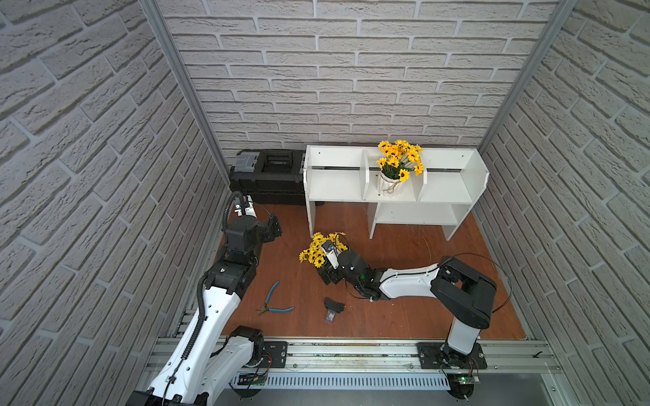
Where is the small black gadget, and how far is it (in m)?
(332, 308), 0.835 m
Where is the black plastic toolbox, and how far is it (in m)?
(263, 176), 1.016 m
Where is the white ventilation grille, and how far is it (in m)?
(364, 381), 0.720 m
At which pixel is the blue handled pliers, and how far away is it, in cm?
(265, 309), 84.0 cm
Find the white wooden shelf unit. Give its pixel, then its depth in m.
(450, 180), 0.902 m
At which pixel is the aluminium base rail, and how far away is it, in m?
(331, 356), 0.771 m
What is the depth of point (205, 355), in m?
0.432
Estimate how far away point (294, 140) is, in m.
1.112
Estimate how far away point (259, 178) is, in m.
1.016
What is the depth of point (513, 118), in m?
0.935
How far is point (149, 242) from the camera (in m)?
0.732
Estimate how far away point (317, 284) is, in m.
0.905
